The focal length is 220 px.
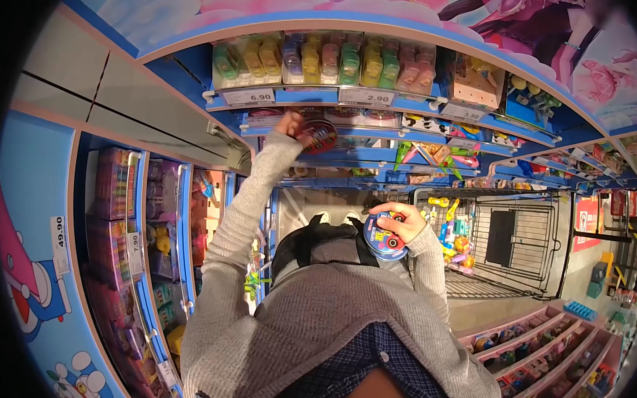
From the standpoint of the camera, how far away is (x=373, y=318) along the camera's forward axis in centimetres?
20.3

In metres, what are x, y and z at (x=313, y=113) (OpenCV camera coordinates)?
(-0.015, -0.208, 0.516)

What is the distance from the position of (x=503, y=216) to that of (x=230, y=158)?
5.707 ft

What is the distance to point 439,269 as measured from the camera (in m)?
0.359

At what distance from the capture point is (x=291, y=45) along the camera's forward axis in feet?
0.924

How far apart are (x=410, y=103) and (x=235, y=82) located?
327 millimetres

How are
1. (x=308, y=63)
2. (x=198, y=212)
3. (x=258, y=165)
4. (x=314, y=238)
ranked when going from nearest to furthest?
(x=308, y=63)
(x=258, y=165)
(x=314, y=238)
(x=198, y=212)

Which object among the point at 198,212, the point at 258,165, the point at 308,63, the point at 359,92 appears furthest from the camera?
the point at 198,212

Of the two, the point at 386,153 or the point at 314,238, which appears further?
the point at 386,153

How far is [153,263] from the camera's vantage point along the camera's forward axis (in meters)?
0.495

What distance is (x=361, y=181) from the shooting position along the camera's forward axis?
103.9cm

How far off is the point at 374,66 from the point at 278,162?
22.3 centimetres

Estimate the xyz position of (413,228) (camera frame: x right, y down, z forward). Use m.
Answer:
(0.167, 0.053, 0.367)

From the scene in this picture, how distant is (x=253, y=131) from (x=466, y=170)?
79.0 centimetres

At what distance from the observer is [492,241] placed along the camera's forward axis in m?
0.840

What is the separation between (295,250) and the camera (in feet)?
1.423

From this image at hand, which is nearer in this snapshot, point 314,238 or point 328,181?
point 314,238

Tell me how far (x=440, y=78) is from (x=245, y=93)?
1.198 feet

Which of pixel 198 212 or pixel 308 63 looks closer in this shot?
pixel 308 63

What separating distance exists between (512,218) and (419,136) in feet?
2.309

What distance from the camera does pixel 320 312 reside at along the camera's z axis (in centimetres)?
21.4

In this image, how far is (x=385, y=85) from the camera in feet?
1.080

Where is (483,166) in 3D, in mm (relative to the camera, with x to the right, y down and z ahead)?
(677, -139, 728)
